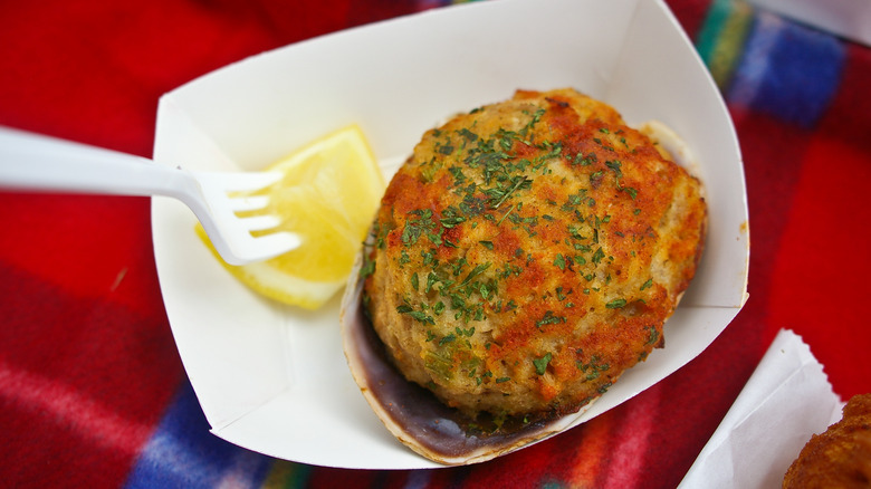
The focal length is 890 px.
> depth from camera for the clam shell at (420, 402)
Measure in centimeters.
The clam shell at (420, 402) sits about 20.0 centimeters away.
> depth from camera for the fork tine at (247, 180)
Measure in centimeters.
The fork tine at (247, 180) sits about 21.0 centimeters away.
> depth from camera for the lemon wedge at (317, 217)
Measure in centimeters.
The lemon wedge at (317, 217) sits about 21.9 centimeters away.
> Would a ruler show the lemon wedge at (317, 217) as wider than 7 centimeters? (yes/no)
No.
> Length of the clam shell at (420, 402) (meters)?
Probably 0.090 meters.
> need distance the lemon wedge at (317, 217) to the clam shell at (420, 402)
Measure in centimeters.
Approximately 5.3 centimeters.
